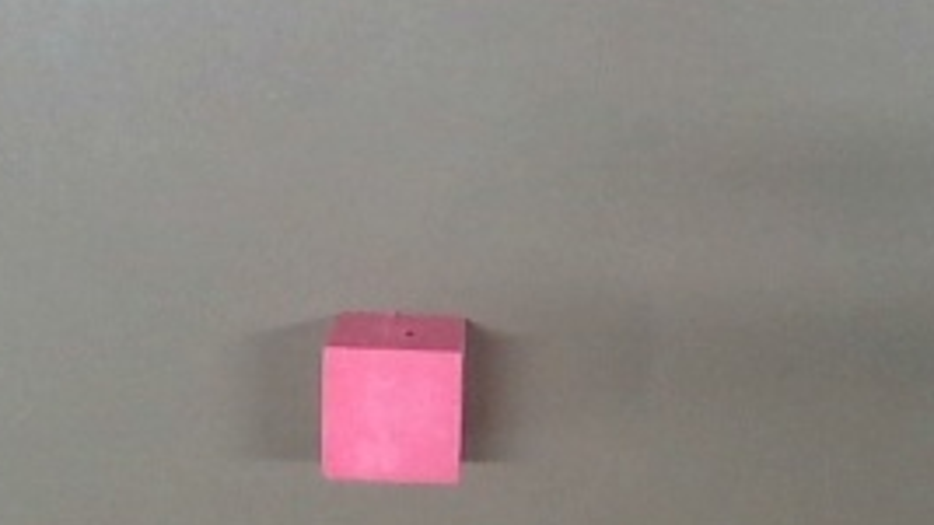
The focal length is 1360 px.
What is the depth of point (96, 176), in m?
0.633
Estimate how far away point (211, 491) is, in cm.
65.0
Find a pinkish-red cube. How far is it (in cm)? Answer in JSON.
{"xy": [393, 400], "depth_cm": 58.3}
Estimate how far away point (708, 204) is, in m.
0.630
